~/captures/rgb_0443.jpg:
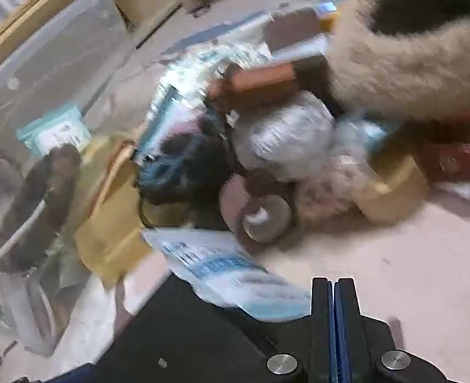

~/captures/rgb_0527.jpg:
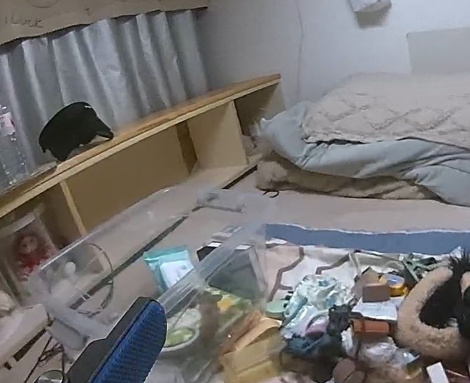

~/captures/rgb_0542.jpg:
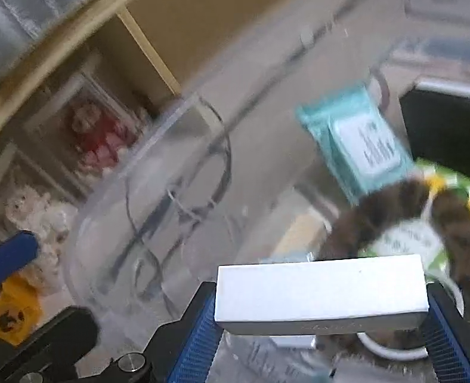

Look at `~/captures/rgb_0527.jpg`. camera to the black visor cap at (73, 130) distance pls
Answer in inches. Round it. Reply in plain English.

Roughly 33 inches from the viewpoint.

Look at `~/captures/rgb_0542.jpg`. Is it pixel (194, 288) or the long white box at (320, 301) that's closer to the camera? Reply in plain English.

The long white box at (320, 301) is in front.

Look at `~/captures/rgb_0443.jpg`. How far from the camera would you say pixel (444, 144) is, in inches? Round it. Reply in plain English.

Close to 6 inches.

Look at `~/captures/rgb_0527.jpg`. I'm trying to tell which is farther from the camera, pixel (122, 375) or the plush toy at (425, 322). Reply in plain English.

It would be the plush toy at (425, 322).

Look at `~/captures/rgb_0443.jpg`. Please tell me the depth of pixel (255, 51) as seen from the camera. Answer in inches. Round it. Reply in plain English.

It's about 12 inches away.

